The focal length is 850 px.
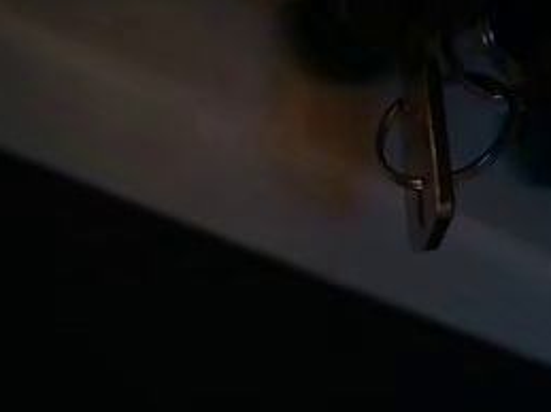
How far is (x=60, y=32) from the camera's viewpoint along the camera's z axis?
0.123 m

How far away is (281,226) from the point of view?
0.143 metres

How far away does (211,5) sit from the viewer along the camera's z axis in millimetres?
129

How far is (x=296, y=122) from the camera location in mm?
139

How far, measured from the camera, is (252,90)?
135 mm

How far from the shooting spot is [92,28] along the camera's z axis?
124 mm

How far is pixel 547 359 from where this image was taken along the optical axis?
0.169 meters

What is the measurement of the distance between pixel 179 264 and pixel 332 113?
3.5 centimetres

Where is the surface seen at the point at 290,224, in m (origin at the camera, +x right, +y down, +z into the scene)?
(0.003, 0.003, 0.144)

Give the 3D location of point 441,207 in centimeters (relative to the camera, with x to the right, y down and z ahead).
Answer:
(2.1, 0.0, 10.5)

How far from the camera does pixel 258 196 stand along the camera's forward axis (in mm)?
141

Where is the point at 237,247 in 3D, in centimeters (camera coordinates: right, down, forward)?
(-0.6, 0.7, 14.1)

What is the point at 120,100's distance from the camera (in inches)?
5.08

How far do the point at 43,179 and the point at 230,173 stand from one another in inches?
1.15

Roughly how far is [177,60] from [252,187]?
0.025 metres
